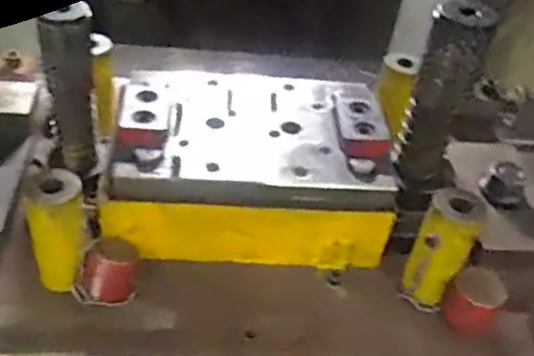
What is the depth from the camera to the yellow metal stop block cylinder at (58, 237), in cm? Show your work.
Opposite edges: (50, 168), (63, 292)
Real size parallel to the image plane ≈ 9.3 cm
Apparent size = sqrt((63 - 50)^2 + (292 - 168)^2) = 125 px
Focal length ≈ 650 px
Distance = focal length * real size / apparent size = 650 * 9.3 / 125 = 48.4 cm
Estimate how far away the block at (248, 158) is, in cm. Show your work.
Opposite edges: (105, 181), (396, 180)
Real size parallel to the image plane ≈ 25.7 cm
Apparent size = sqrt((396 - 105)^2 + (181 - 180)^2) = 291 px
Distance = focal length * real size / apparent size = 650 * 25.7 / 291 = 57.4 cm
